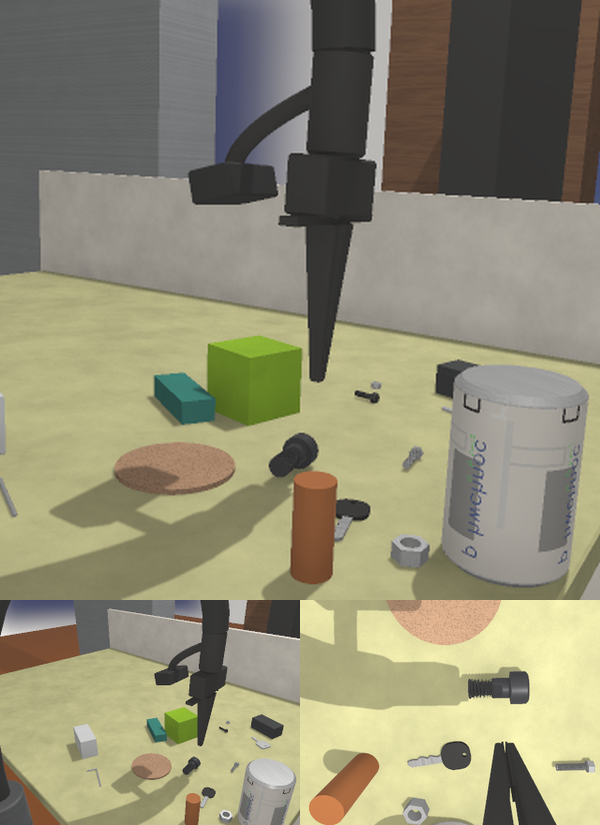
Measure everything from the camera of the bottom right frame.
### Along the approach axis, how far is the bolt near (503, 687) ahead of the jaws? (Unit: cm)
5.4 cm.

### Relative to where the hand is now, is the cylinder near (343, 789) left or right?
Left.

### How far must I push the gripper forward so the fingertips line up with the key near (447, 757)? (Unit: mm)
70 mm.

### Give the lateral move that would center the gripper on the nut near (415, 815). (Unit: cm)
Left by 7.4 cm.

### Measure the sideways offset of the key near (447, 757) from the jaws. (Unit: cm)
Left by 4.2 cm.

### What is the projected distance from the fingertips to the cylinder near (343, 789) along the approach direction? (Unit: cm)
2.9 cm.

